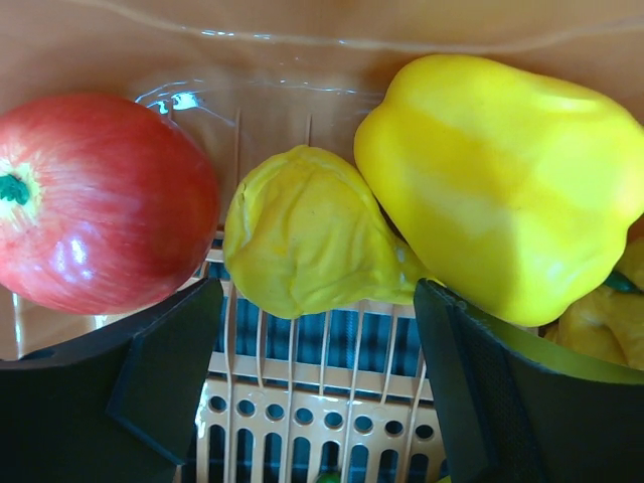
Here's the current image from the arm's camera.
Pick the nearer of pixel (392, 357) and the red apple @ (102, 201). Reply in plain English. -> Comparing pixel (392, 357) and the red apple @ (102, 201), the smaller distance from the camera belongs to the red apple @ (102, 201).
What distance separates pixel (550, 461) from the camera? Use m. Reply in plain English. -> Pixel (550, 461) appears at a camera distance of 0.065m.
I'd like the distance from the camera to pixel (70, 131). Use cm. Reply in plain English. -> Relative to the camera, pixel (70, 131) sits at a depth of 12.0cm.
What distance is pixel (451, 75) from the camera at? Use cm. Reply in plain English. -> Relative to the camera, pixel (451, 75) sits at a depth of 12.6cm.
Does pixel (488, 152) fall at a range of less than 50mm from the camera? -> no
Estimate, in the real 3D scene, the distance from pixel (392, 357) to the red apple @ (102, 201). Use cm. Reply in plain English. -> Straight-line distance, pixel (392, 357) to the red apple @ (102, 201): 14.7cm.
